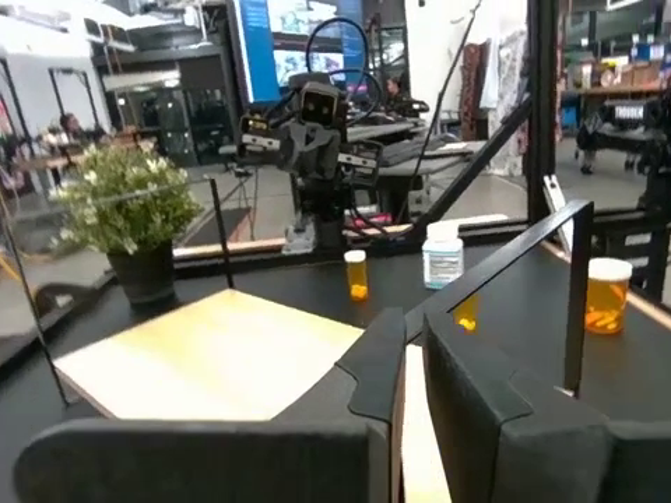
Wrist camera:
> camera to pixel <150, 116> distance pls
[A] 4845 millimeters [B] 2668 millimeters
A
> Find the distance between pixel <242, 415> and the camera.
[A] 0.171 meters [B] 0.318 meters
B
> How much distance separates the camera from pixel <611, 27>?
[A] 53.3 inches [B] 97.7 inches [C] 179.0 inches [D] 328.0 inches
C
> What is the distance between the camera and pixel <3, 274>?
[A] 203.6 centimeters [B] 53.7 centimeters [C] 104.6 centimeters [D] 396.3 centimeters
D
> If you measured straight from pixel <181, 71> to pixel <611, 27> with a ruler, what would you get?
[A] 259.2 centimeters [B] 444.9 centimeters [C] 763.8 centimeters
B
